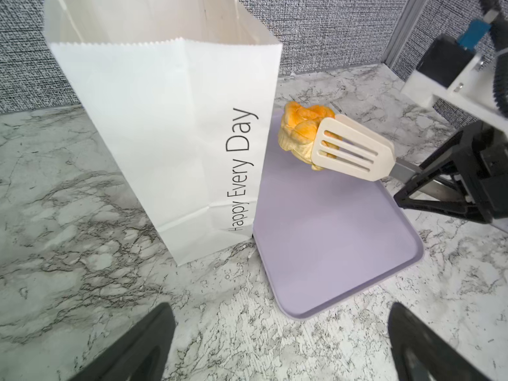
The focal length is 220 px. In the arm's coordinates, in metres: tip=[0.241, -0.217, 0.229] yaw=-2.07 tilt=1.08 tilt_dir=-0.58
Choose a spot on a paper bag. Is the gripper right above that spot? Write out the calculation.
Paper bag: pixel (176, 124)
Spot straight below the gripper: (251, 342)
Offset right in the picture ~ -0.067 m
Offset up in the picture ~ 0.107 m
Picture right, in the arm's axes = (cos(yaw), sin(yaw)) = (cos(-2.07), sin(-2.07)) = (-0.479, -0.878)
Picture up, in the arm's axes = (-sin(yaw), cos(yaw)) = (0.878, -0.479)
Move = offset right * picture right + offset up * picture up = -0.067 * (-0.479, -0.878) + 0.107 * (0.878, -0.479) = (0.126, 0.008) m
New position = tip + move = (0.241, -0.217) + (0.126, 0.008) = (0.367, -0.209) m
Distance to move = sqrt(0.126**2 + 0.008**2) = 0.126 m
Lined up (within 0.02 m)? 0.126 >= 0.02, so no
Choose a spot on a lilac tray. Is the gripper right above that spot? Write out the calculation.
Lilac tray: pixel (329, 233)
Spot straight below the gripper: (251, 342)
Offset right in the picture ~ 0.120 m
Offset up in the picture ~ 0.142 m
Picture right, in the arm's axes = (cos(yaw), sin(yaw)) = (cos(-2.07), sin(-2.07)) = (-0.479, -0.878)
Picture up, in the arm's axes = (-sin(yaw), cos(yaw)) = (0.878, -0.479)
Move = offset right * picture right + offset up * picture up = 0.120 * (-0.479, -0.878) + 0.142 * (0.878, -0.479) = (0.067, -0.173) m
New position = tip + move = (0.241, -0.217) + (0.067, -0.173) = (0.308, -0.390) m
Distance to move = sqrt(0.067**2 + (-0.173)**2) = 0.186 m
Lined up (within 0.02 m)? 0.186 >= 0.02, so no
